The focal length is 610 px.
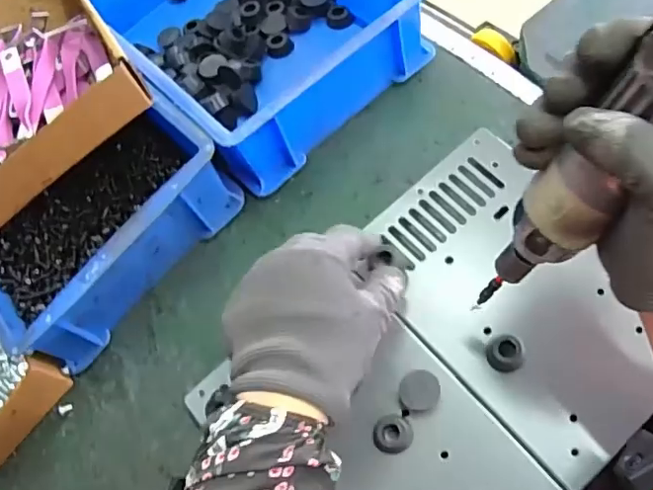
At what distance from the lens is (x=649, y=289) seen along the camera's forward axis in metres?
0.23

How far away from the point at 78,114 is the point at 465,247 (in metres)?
0.29

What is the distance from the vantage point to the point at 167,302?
46.0 cm

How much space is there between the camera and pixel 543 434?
0.35 metres

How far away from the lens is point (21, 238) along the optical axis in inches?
18.09

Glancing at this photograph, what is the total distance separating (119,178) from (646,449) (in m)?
0.42

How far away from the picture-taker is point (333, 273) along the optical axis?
1.063ft

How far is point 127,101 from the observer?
42.3 cm

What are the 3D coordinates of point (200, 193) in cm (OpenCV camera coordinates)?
(-9.1, -3.9, 43.5)

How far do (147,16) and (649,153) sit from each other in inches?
21.71

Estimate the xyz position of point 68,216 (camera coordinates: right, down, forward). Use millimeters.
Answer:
(-215, -29, 477)

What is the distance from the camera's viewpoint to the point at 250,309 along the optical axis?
1.042 feet

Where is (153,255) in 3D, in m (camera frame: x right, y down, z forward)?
(-0.128, 0.006, 0.438)

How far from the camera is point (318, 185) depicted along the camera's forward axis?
0.47m

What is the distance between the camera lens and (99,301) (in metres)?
0.42
